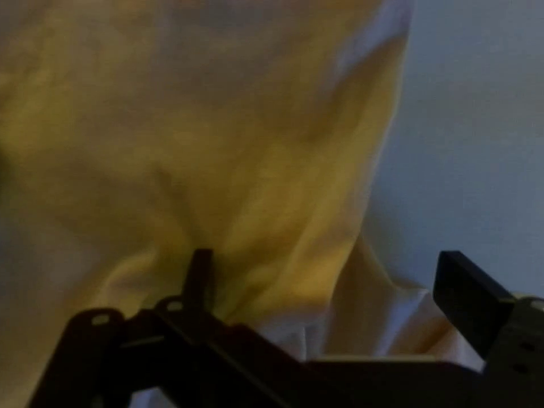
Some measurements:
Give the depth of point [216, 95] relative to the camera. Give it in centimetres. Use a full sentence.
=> From the lens, point [216, 95] is about 15 centimetres away.
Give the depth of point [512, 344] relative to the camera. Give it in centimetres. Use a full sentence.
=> From the lens, point [512, 344] is about 10 centimetres away.
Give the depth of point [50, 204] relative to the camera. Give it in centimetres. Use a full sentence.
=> From the lens, point [50, 204] is about 15 centimetres away.
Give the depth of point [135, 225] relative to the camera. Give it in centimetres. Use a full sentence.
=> From the lens, point [135, 225] is about 15 centimetres away.
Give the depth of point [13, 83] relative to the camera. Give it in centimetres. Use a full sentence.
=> From the lens, point [13, 83] is about 14 centimetres away.
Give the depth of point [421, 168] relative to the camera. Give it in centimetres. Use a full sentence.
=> From the lens, point [421, 168] is about 16 centimetres away.
